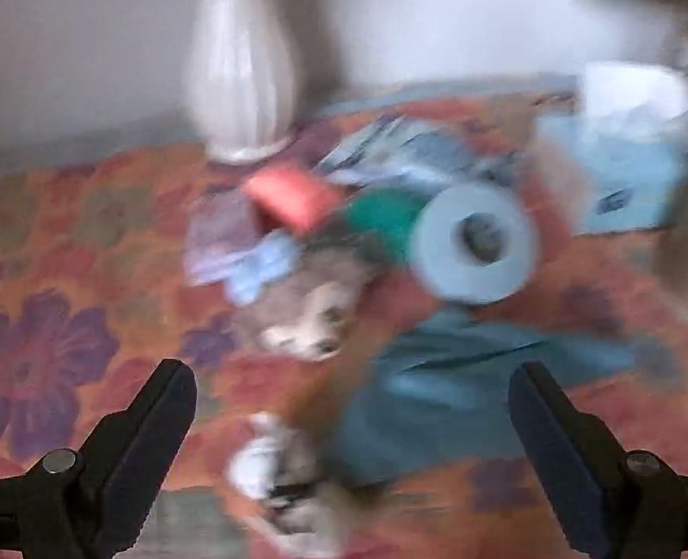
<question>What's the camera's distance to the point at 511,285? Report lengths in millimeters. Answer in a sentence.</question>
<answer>The depth is 252 mm.</answer>
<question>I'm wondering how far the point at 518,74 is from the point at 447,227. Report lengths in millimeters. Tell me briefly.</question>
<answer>Straight line: 388 mm.</answer>
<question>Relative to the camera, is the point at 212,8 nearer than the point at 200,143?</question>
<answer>Yep</answer>
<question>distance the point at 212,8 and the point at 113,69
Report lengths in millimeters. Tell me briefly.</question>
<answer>Roughly 163 mm.</answer>
